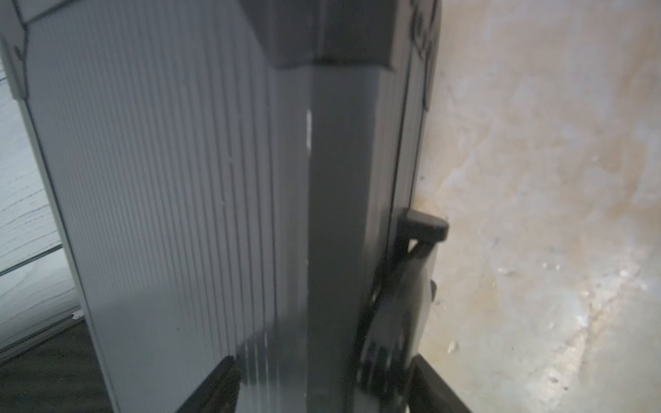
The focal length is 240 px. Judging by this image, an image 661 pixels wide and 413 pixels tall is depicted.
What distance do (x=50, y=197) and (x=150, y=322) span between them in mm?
100

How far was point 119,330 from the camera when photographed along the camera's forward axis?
0.141 meters

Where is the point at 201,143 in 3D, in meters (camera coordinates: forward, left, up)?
(0.073, 0.039, 0.017)

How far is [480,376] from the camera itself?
0.146 meters

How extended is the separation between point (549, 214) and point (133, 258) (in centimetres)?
19.5

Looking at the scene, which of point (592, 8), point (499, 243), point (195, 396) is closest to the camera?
point (195, 396)

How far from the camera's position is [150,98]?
0.079 m

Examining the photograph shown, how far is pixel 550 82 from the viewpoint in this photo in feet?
0.344

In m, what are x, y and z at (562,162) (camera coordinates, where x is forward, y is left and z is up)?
(0.109, -0.101, 0.018)

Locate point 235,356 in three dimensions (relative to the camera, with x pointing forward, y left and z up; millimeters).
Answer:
(90, 36, -53)

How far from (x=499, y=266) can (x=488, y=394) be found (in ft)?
0.260

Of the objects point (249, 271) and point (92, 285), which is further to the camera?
point (92, 285)

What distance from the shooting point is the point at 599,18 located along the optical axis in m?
0.095

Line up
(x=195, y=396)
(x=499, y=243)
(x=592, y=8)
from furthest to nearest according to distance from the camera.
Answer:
(x=499, y=243)
(x=592, y=8)
(x=195, y=396)

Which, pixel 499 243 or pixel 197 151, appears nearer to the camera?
pixel 197 151

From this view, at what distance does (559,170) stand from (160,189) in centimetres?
16.6

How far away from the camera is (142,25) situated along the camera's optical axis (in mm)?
73

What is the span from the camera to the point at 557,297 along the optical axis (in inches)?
4.72

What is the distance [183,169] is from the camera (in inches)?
3.15

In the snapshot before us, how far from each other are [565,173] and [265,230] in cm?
13.0

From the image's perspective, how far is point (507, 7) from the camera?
0.106 metres

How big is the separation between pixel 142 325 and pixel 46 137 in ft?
0.345

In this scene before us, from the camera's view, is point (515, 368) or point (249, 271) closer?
point (249, 271)
